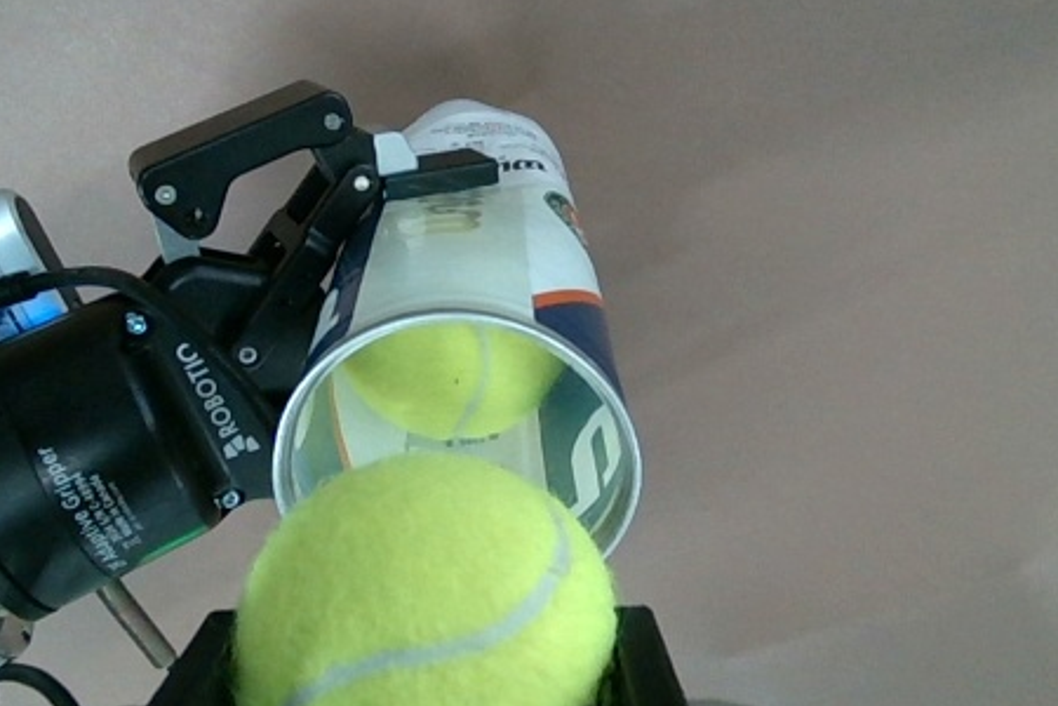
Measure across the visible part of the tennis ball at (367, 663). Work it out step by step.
Real size ≈ 5.5 cm
Edge pixels: (236, 663), (607, 663)
Apparent size = 607 - 236 = 371 px
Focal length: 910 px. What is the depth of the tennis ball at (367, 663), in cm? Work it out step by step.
Depth = focal length · real size / apparent size = 910 · 5.5 / 371 = 13.5 cm
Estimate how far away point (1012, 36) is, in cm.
34.7
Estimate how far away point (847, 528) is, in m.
0.481
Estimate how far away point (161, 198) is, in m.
0.232
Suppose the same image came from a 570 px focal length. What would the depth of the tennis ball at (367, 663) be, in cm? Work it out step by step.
Depth = focal length · real size / apparent size = 570 · 5.5 / 371 = 8.5 cm
